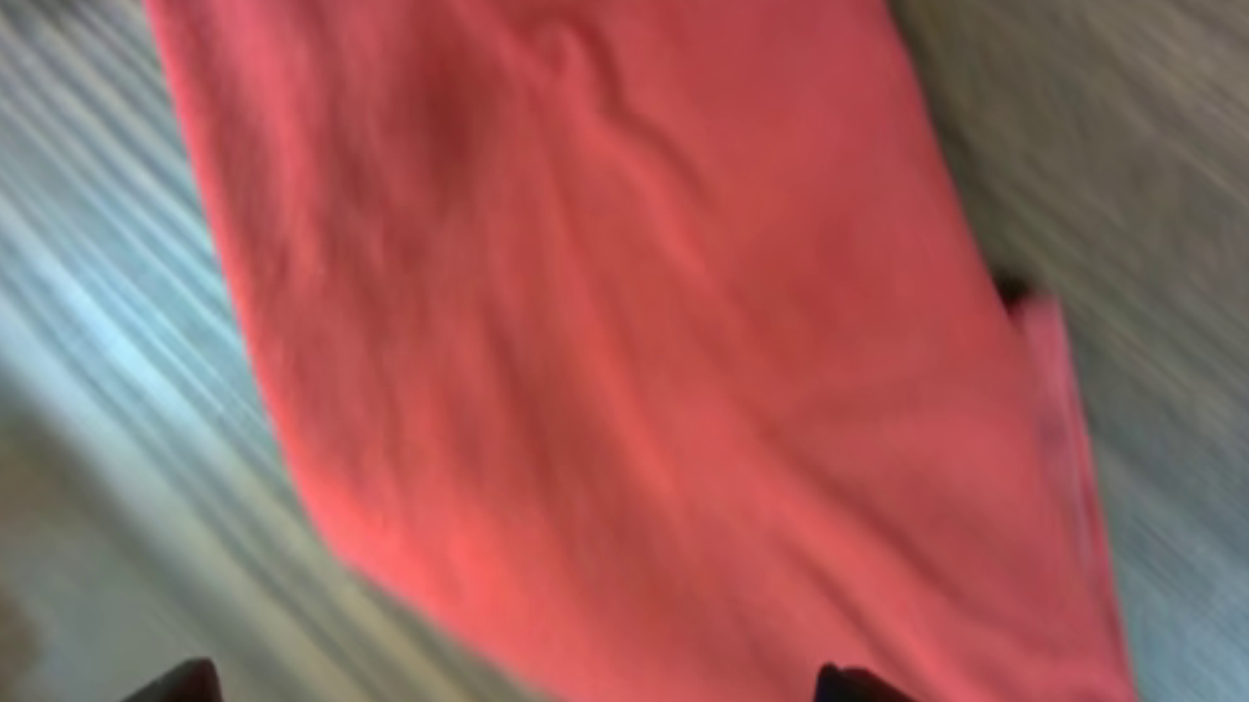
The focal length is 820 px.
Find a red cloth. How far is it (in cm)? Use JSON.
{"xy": [681, 421], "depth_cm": 18.2}
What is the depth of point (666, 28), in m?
0.171
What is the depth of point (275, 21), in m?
0.195
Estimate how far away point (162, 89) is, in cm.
20.9
